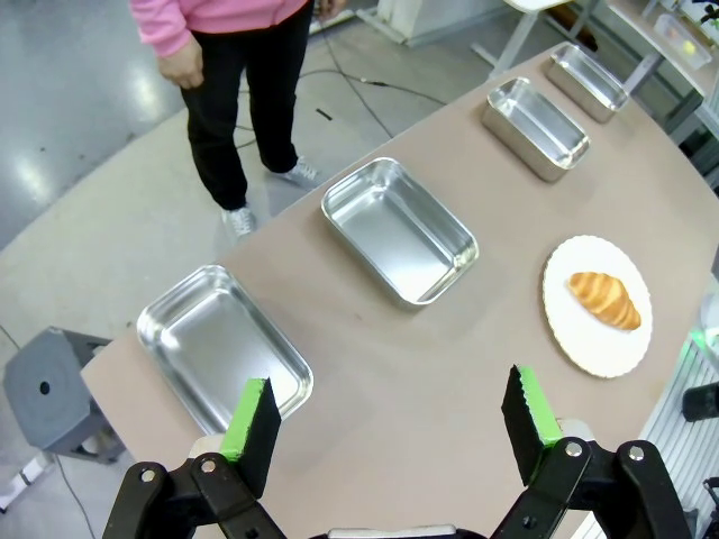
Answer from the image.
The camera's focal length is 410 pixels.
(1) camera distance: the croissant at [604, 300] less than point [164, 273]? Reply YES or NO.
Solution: YES
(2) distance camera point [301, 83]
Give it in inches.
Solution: 70.3 inches
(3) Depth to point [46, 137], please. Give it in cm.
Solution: 152.1 centimeters
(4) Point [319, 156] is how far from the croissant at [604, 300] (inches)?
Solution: 53.9 inches
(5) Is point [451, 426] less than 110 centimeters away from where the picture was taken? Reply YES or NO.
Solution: YES
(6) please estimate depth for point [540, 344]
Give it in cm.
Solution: 51.8 centimeters
